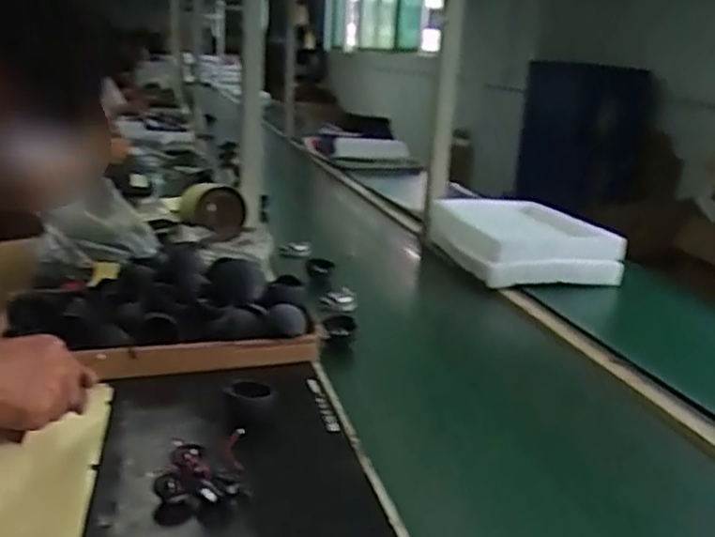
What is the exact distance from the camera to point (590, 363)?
3.545 ft

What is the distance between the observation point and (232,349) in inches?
37.77

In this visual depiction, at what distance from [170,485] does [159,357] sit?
29.3 centimetres

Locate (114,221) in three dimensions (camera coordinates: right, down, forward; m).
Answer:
(-0.532, -0.104, 1.511)

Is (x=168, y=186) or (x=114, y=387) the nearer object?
(x=114, y=387)

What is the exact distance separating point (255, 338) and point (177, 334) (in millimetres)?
108

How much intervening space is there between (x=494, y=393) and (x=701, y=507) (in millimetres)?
473

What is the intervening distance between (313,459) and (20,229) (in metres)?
0.995

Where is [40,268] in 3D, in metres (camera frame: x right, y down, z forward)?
(-0.626, 0.001, 1.361)

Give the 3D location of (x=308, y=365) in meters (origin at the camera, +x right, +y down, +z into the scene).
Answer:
(-0.070, 0.139, 0.985)

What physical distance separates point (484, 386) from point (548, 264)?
0.942 feet

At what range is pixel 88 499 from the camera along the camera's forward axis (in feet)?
2.206

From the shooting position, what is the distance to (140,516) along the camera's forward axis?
65.0cm

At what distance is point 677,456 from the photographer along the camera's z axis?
0.853 meters

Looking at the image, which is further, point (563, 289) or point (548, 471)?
point (563, 289)

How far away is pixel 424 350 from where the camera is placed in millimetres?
1486

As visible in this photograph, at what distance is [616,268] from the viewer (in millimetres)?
1438

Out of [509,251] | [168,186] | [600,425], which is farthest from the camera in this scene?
[168,186]

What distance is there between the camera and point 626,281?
1.455 metres

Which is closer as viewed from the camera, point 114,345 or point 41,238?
point 114,345

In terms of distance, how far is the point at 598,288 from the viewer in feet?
4.738

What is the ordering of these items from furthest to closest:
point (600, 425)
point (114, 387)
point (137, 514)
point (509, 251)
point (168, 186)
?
point (168, 186) > point (509, 251) > point (600, 425) > point (114, 387) > point (137, 514)

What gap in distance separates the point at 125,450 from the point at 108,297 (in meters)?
0.372
